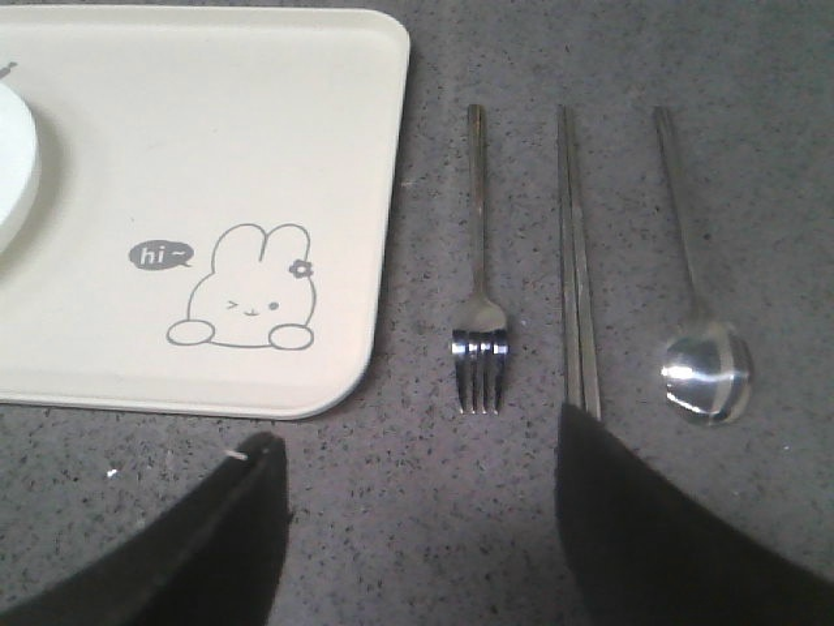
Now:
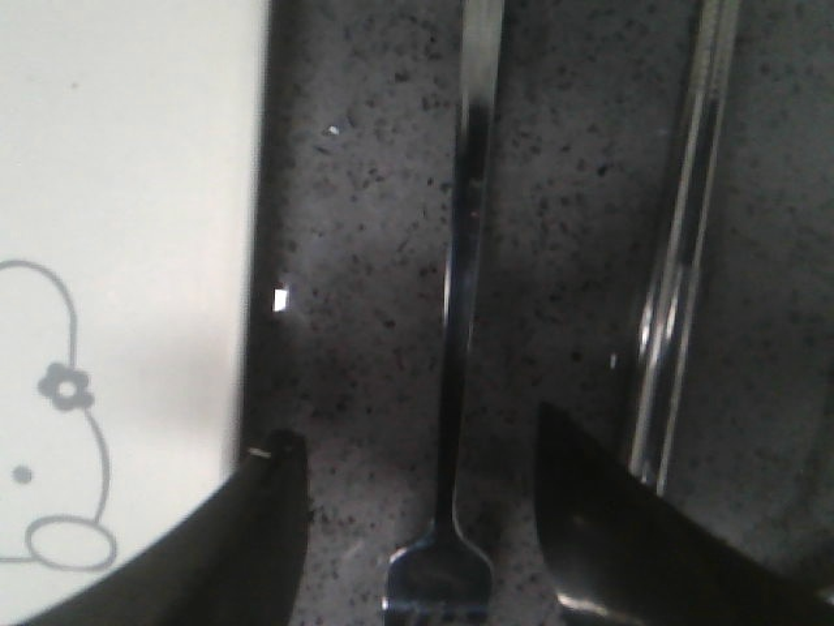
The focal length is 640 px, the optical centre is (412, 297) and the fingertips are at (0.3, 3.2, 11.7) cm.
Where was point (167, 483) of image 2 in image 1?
[343, 305]
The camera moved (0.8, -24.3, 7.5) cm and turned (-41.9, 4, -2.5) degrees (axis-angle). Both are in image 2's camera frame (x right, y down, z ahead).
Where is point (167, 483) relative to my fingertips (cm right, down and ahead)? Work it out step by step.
Same point in image 1: (343, 305)
Lens distortion: small
Without the rotation = (343, 305) rotated by (41.9, -4, 2.5) degrees = (277, -273)
Disparity in y = -273 − 483 = -756 px
Pixels from centre = -273 − 297 = -570 px
Depth = (focal length × move down − pixels from centre × move ahead) / disparity = (640 × (-24.3) − (-570) × 7.5) / (-756) = (-15552 − (-4275)) / (-756) = -11277 / (-756) = 14.9 cm
Right of the camera = (x − centre x) × depth / focal length = (167 − 412) × 14.9 / 640 = -5.7 cm
Down from the camera = (y − centre y) × depth / focal length = (483 − 297) × 14.9 / 640 = 4.3 cm
Offset = (right, down, depth) − fingertips = (-5.7, 4.3, 14.9) − (0.3, 3.2, 11.7) = (-6.0, 1.1, 3.2) cm
Between the fingers? no
